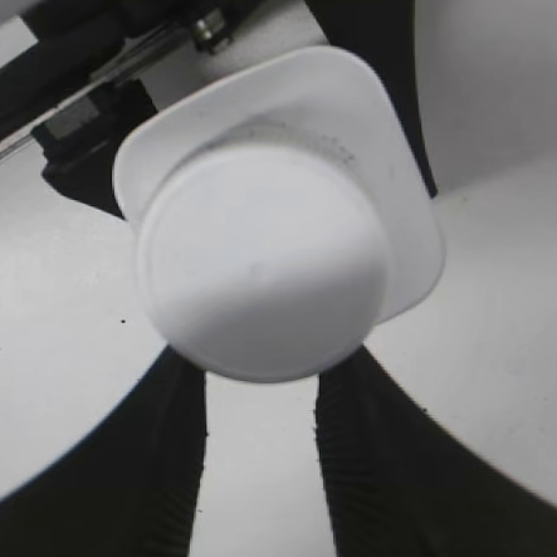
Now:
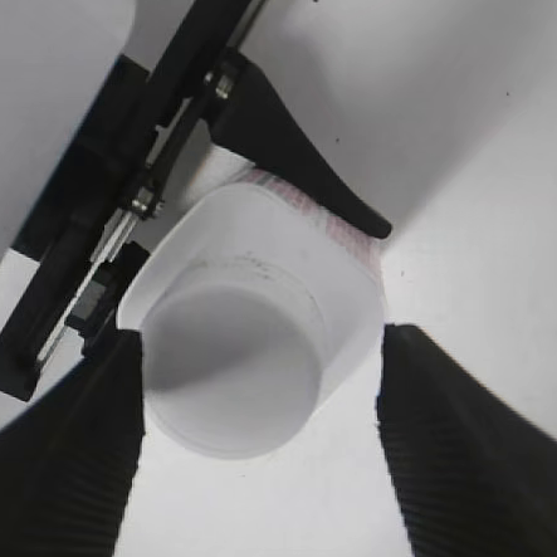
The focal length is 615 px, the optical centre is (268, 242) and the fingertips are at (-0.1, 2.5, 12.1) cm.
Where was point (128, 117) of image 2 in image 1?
out of view
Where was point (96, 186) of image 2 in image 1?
out of view
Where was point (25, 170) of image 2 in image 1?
out of view
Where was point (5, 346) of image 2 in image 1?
out of view
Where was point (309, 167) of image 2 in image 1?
[400, 81]
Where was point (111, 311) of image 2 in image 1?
[104, 141]
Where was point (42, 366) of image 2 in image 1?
out of view
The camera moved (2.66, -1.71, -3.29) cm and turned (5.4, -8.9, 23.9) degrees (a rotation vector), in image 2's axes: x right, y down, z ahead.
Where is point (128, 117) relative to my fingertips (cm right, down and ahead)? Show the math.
Same point in image 1: out of view, so can't triangulate
Depth by eye ≈ 16.1 cm
Right of the camera = (x - centre x) * depth / focal length = (128 - 268) * 16.1 / 615 = -3.7 cm
Down from the camera = (y - centre y) * depth / focal length = (117 - 242) * 16.1 / 615 = -3.3 cm
From the fingertips = (right, down, depth) - fingertips = (-3.7, -3.3, 16.1) - (-0.1, 2.5, 12.1) = (-3.6, -5.8, 4.0) cm
Between the fingers? no
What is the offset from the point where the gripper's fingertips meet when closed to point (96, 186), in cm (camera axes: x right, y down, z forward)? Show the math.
Same point in image 1: out of view, so can't triangulate
Depth by eye ≈ 15.3 cm
Right of the camera = (x - centre x) * depth / focal length = (96 - 268) * 15.3 / 615 = -4.3 cm
Down from the camera = (y - centre y) * depth / focal length = (186 - 242) * 15.3 / 615 = -1.4 cm
From the fingertips = (right, down, depth) - fingertips = (-4.3, -1.4, 15.3) - (-0.1, 2.5, 12.1) = (-4.2, -3.9, 3.2) cm
Between the fingers? no
